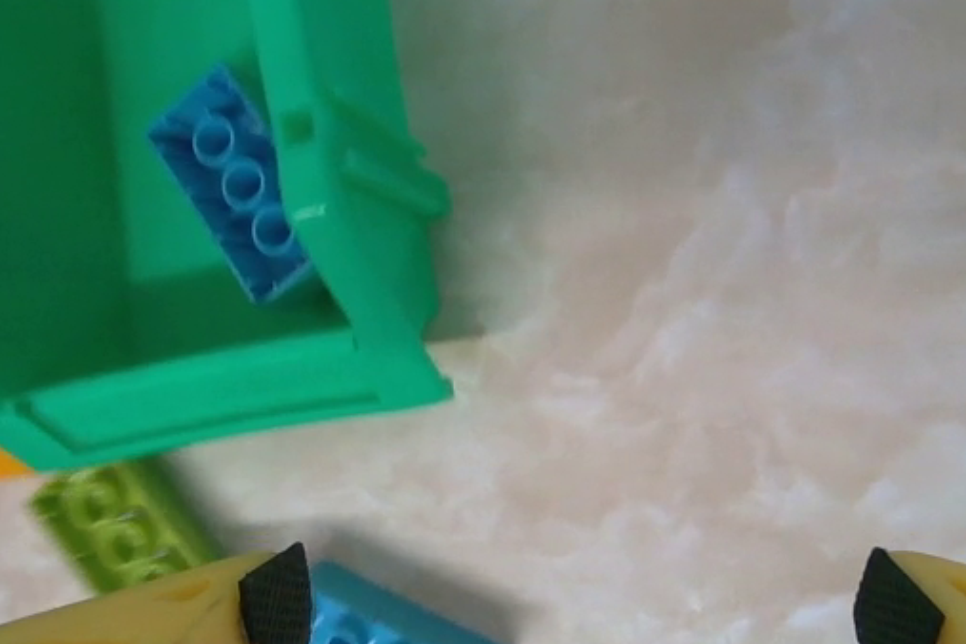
**If the light blue lego seen at (241, 183) were nudged toward the picture's centre line, which way would it travel, right or left?**
right

**Which side of the green bin seen at (326, 202) would you tap to send it away from the middle of the picture, left or right?**
right

**To move the green bin seen at (326, 202) toward the middle of the image, do I slide it right or left?**
right

